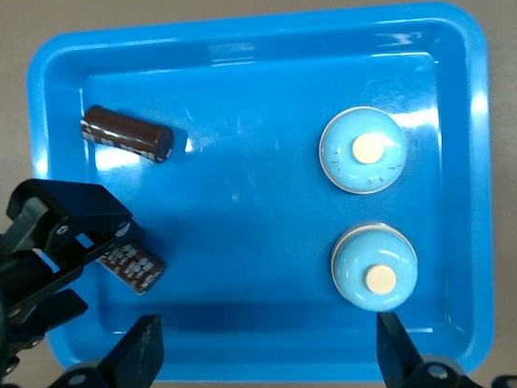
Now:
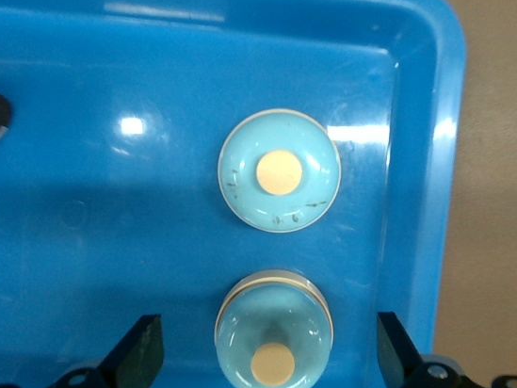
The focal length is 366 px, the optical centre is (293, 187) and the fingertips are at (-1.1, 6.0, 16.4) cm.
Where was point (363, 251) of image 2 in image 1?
[430, 202]
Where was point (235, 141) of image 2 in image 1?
[333, 133]
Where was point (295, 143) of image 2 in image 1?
[374, 128]
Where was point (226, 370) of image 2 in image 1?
[345, 293]
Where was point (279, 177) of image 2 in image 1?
[368, 151]
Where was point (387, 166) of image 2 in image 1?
[439, 136]
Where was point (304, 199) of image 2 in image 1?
[386, 164]
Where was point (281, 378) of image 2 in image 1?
[388, 287]
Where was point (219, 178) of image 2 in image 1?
[322, 161]
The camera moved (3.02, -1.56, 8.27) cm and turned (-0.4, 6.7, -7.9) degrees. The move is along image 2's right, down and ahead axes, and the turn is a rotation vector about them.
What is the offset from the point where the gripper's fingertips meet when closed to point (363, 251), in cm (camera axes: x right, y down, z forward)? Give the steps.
In image 1: (430, 202)
Lens distortion: small
Corrected for the turn = (430, 202) rotated by (0.4, -6.7, 7.9) degrees = (380, 214)
Disparity in y = 214 - 251 = -37 px
Pixels from centre = 214 - 187 = 27 px
Depth = (focal length · move down - pixels from centre · move ahead) / disparity = (366 · (-1.56) - 27 · 8.27) / (-37) = (-570.96 - 223.29) / (-37) = -794.25 / (-37) = 21.5 cm
Right of the camera = (x - centre x) · depth / focal length = (363 - 293) · 21.5 / 366 = 4.1 cm
Down from the camera = (y - centre y) · depth / focal length = (251 - 187) · 21.5 / 366 = 3.8 cm
From the fingertips = (right, down, depth) - fingertips = (4.1, 3.8, 21.5) - (-1.1, 6.0, 16.4) = (5.2, -2.2, 5.1) cm
Would closing now pinch that exact spot? no
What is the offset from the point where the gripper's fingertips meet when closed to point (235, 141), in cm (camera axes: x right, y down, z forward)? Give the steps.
In image 1: (333, 133)
Lens distortion: small
Corrected for the turn = (333, 133) rotated by (0.4, -6.7, 7.9) degrees = (297, 134)
Disparity in x = 297 - 235 = 62 px
Pixels from centre = 297 - 293 = 4 px
Depth = (focal length · move right - pixels from centre · move ahead) / disparity = (366 · 3.02 - 4 · 8.27) / 62 = (1105.32 - 33.08) / 62 = 1072.24 / 62 = 17.3 cm
Right of the camera = (x - centre x) · depth / focal length = (235 - 293) · 17.3 / 366 = -2.7 cm
Down from the camera = (y - centre y) · depth / focal length = (141 - 187) · 17.3 / 366 = -2.2 cm
From the fingertips = (right, down, depth) - fingertips = (-2.7, -2.2, 17.3) - (-1.1, 6.0, 16.4) = (-1.6, -8.2, 0.9) cm
Would closing now pinch that exact spot? no
